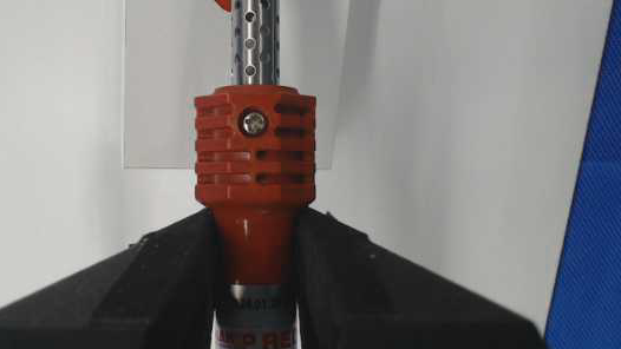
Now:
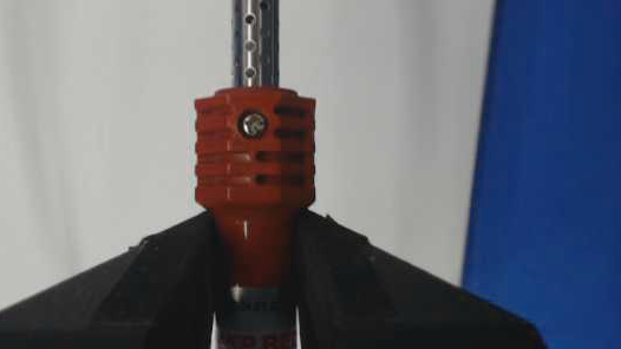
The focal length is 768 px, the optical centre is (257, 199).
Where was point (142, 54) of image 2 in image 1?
hidden
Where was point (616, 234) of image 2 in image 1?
out of view
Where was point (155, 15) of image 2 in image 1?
hidden
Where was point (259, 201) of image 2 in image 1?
moved
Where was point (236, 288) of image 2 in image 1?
moved
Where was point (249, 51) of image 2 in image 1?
moved
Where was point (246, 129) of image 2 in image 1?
moved
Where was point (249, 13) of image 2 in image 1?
moved
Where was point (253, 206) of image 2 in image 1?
moved
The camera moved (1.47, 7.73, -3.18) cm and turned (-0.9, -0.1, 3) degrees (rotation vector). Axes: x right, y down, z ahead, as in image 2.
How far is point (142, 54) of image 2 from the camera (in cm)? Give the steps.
In image 1: hidden, so can't triangulate
Depth ≈ 26.3 cm
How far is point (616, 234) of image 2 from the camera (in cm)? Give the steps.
In image 1: out of view, so can't triangulate
Depth ≈ 34.0 cm
